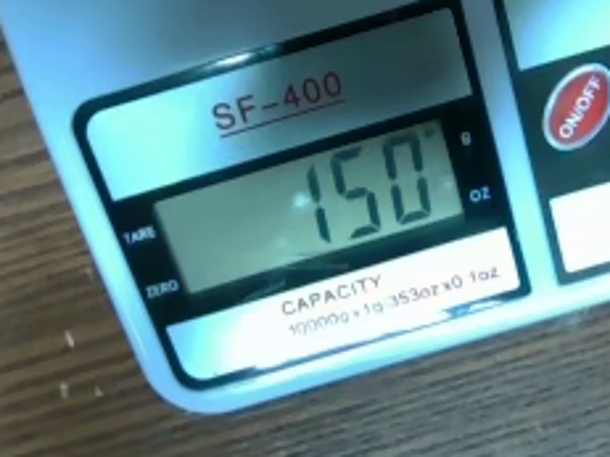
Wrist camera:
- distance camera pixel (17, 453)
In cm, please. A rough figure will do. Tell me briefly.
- Close to 19 cm.
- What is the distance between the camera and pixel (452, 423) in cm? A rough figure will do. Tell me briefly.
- Estimated at 18 cm.
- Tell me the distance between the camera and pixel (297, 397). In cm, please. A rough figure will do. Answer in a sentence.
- I'd say 18 cm.
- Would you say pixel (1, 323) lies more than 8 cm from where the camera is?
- Yes.
